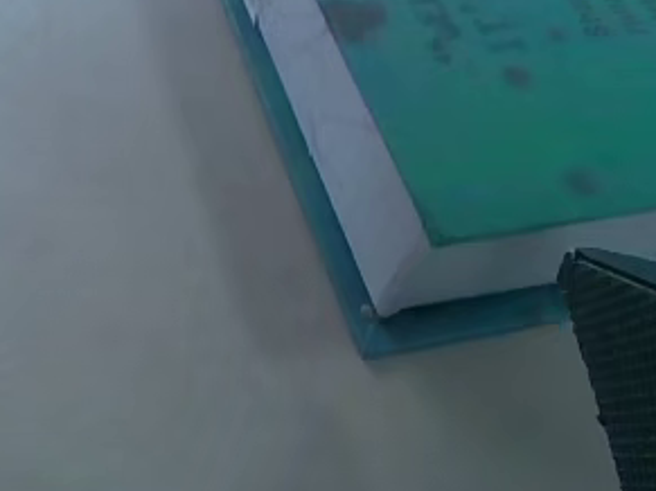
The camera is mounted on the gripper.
Of pixel (x=451, y=183) and pixel (x=19, y=115), the one with the larger depth is pixel (x=19, y=115).
In the depth comparison of pixel (x=215, y=161) and pixel (x=575, y=170), the closer one is pixel (x=575, y=170).
The distance between the lens and pixel (x=359, y=59) is 13.2 centimetres.
Pixel (x=86, y=426) sits 12.2 centimetres from the camera.
The vector from pixel (x=215, y=161) to pixel (x=575, y=170) has a length of 6.1 centimetres.
Looking through the camera, pixel (x=524, y=25) is about 14.3 centimetres away.
Between pixel (x=451, y=183) and pixel (x=524, y=25), the distance is 3.5 centimetres.
